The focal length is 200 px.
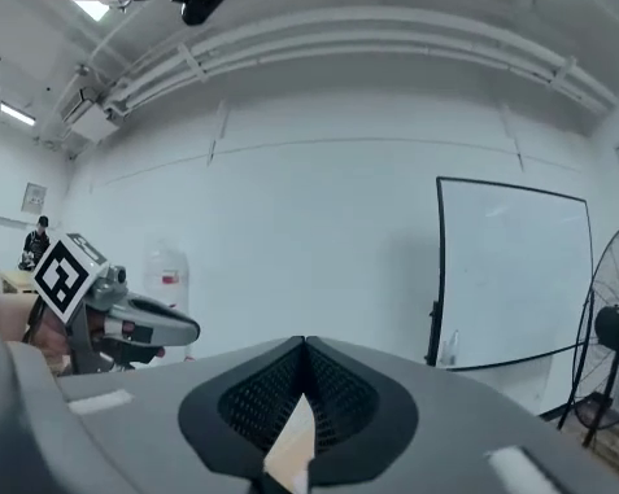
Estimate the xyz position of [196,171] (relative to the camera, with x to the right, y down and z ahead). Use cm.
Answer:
(-83.8, -55.5, 128.3)

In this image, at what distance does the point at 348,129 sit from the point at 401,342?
129.1 centimetres

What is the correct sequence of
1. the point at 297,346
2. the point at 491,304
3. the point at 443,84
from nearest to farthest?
the point at 297,346
the point at 491,304
the point at 443,84

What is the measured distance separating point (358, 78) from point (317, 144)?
63.6cm

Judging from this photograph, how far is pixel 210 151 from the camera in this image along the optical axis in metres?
1.247

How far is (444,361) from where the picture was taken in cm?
66.5

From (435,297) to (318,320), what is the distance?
652mm

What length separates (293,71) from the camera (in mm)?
1204

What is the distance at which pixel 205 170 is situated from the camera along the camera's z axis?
126.5 cm

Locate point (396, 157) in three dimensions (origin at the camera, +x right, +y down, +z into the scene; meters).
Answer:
(0.505, -0.521, 1.022)

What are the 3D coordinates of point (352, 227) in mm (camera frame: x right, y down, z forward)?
(234, -107, 1052)

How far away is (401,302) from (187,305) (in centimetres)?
133.8

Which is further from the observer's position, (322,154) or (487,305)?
(322,154)

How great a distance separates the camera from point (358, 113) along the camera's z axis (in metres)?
1.080

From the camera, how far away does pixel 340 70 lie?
1130mm

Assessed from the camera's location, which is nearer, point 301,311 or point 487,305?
point 487,305

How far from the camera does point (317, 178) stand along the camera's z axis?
110.4cm

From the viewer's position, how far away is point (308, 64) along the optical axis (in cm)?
113.1

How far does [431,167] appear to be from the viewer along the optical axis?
3.198 ft

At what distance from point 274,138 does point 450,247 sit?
46.56 inches

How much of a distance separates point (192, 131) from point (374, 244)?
1627 millimetres

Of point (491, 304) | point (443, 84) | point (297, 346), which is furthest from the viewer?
point (443, 84)

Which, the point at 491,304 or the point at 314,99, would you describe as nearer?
the point at 491,304
